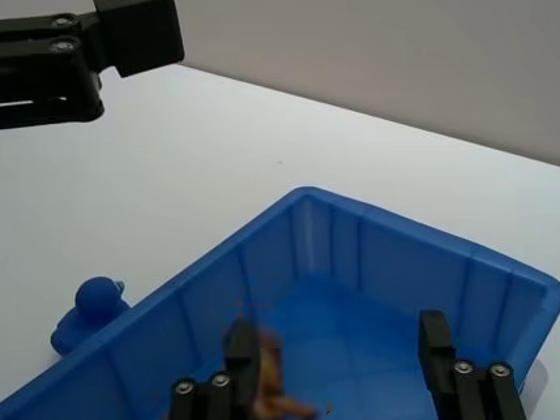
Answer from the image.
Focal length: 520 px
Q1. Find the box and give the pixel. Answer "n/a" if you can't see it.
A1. 340,231

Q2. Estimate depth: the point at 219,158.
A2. About 53.7 cm.

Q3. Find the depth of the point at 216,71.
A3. About 72.3 cm.

